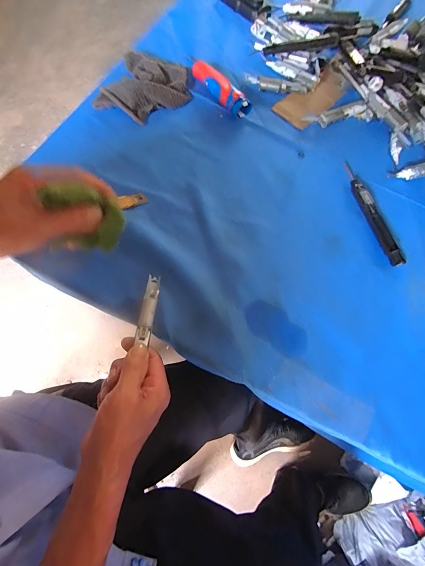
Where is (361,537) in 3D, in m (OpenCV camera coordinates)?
(0.383, 0.654, 0.740)

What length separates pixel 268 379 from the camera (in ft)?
1.095

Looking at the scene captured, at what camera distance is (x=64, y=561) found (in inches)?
9.31

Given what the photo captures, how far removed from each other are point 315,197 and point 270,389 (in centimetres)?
28.2

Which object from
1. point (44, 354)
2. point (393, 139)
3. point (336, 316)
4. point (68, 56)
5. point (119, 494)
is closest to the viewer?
point (119, 494)

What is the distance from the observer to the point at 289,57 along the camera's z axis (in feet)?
1.654

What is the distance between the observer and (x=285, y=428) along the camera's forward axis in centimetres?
80.7

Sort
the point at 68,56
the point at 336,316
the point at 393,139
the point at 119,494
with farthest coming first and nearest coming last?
the point at 68,56
the point at 393,139
the point at 336,316
the point at 119,494

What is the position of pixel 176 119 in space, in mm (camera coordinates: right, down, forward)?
(-59, -265, 466)

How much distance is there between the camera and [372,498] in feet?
2.565

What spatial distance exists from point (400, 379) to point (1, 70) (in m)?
1.966

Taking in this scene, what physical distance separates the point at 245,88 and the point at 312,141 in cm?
15.7

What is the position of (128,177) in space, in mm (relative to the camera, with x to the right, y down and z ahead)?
(-123, -155, 422)

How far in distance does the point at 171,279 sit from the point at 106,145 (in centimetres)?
23.9

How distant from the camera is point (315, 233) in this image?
1.343 feet

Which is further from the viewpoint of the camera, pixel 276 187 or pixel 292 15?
pixel 292 15

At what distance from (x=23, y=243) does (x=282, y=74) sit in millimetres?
501

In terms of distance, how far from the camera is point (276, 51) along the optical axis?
49.6cm

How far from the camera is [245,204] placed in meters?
0.421

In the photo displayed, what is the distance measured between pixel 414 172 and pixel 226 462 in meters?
0.860

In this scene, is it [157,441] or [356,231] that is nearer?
[356,231]

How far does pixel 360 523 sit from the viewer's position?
76.4cm

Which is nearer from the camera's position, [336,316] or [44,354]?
[336,316]
